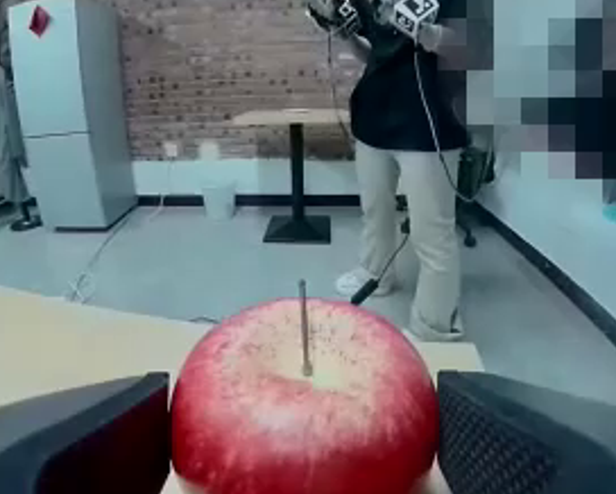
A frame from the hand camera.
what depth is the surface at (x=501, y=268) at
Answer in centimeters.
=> 174.0 cm
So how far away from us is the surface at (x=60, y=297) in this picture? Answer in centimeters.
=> 142.5 cm
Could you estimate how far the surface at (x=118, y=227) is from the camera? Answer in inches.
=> 84.2 in
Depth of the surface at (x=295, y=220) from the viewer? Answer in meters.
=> 2.099 m
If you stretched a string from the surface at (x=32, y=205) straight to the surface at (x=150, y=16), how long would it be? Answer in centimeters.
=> 171.7 cm
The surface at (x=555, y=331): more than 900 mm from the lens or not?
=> Yes
